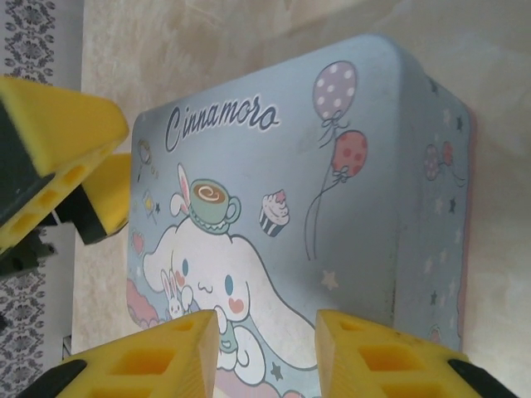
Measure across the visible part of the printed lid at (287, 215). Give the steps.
Physical size ≈ 17.6 cm
Endpoints: (130, 208), (465, 223)
Size in pixels = √((465 − 130)² + (223 − 208)²) = 335 px
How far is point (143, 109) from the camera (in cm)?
37.7
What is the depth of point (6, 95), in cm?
9.9
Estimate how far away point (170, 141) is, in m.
0.165
